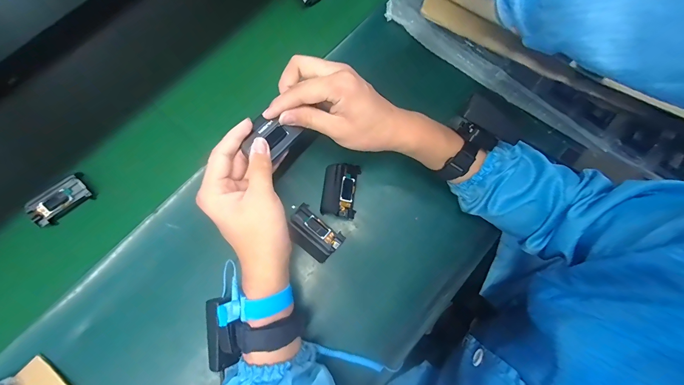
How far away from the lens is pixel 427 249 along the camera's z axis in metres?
0.418

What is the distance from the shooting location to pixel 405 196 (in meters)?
0.425

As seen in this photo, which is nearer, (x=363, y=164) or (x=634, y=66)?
(x=634, y=66)

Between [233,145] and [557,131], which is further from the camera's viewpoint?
[557,131]

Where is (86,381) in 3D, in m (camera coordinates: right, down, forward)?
(-0.297, 0.219, 0.361)

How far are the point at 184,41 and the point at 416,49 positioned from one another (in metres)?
0.513

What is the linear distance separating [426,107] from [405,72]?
0.062m

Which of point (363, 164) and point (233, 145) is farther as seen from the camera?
point (363, 164)

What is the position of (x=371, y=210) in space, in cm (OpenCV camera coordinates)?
(4.0, 2.5, 42.4)

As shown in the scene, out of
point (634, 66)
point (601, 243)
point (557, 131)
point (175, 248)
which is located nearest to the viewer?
point (634, 66)

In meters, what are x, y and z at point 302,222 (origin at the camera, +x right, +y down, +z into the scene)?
(-0.049, 0.038, 0.391)

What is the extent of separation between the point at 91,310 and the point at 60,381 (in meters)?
0.079

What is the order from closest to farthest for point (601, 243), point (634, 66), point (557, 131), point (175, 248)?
point (634, 66) < point (601, 243) < point (175, 248) < point (557, 131)

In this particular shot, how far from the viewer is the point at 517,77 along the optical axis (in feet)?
1.451

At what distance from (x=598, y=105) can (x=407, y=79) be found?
0.260 metres

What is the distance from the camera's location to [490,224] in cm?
41.4

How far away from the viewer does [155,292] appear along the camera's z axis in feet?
1.266

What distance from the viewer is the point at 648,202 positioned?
0.297 m

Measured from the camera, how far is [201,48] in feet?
2.268

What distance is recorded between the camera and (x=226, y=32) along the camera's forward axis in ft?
2.241

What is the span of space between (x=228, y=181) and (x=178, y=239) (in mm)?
149

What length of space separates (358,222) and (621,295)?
0.270 metres

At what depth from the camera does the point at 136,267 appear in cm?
38.6
